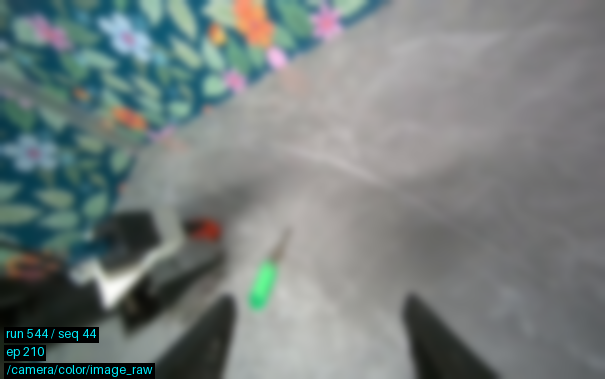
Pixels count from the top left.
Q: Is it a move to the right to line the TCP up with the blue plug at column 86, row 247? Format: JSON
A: {"estimate": false}
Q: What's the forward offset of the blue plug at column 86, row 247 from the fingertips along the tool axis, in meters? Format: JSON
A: {"estimate_m": 0.062}
